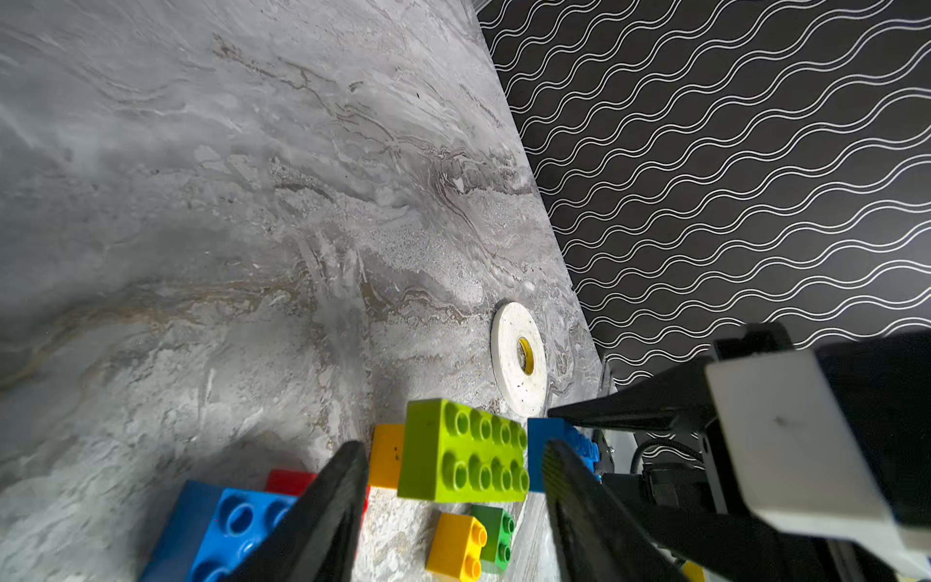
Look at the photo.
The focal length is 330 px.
how far left-right is the lime brick seen at column 464, row 454 relative to the hand
In centimetres, please. Answer: right by 0.2
